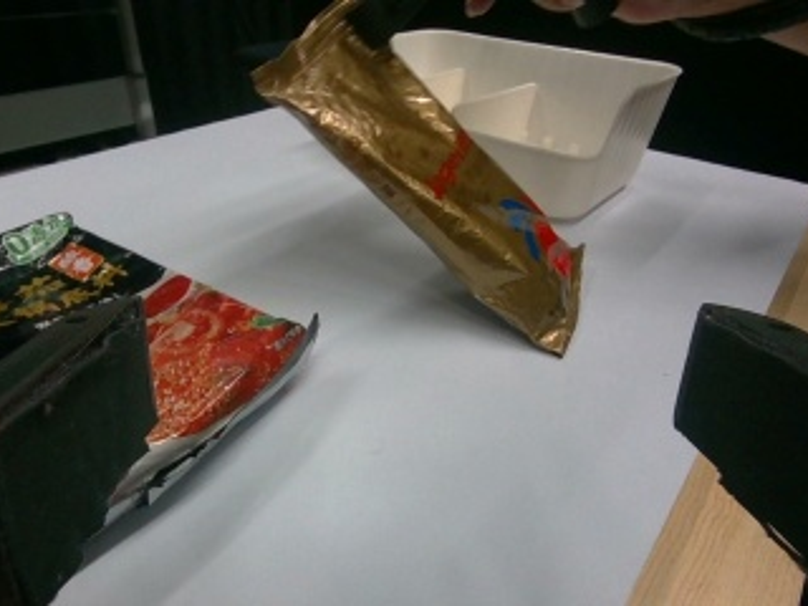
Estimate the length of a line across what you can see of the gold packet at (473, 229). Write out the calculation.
Physical span ≈ 19.3 cm
Endpoints: (300, 38), (570, 335)
Span in pixels = √((570 − 300)² + (335 − 38)²) = 401 px
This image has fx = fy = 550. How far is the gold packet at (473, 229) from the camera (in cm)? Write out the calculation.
Depth = focal length × physical span ÷ span in pixels = 550 × 19.3 ÷ 401 = 26.5 cm
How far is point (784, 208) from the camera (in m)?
0.43
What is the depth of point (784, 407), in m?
0.07
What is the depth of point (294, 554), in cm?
18.2
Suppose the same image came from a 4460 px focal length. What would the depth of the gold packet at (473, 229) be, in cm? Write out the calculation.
Depth = focal length × physical span ÷ span in pixels = 4460 × 19.3 ÷ 401 = 214.7 cm
